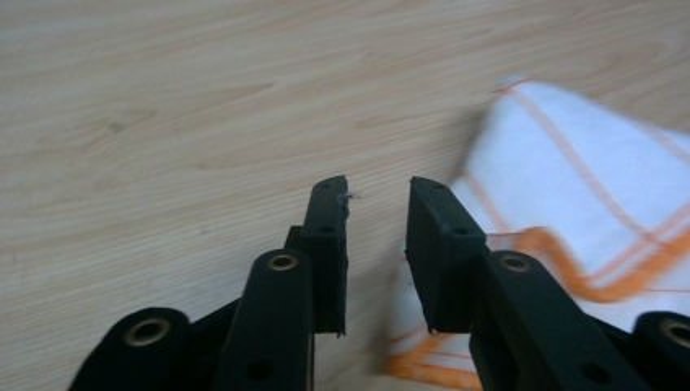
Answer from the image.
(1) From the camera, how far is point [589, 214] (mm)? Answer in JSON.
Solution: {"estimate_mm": 145}
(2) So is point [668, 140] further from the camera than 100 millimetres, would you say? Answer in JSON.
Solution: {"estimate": true}
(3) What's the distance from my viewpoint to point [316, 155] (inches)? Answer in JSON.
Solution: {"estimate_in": 7.6}
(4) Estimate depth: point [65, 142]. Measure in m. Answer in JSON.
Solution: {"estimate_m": 0.192}
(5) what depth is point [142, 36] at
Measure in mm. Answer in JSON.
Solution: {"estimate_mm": 250}
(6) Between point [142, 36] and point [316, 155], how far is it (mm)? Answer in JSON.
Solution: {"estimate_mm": 168}
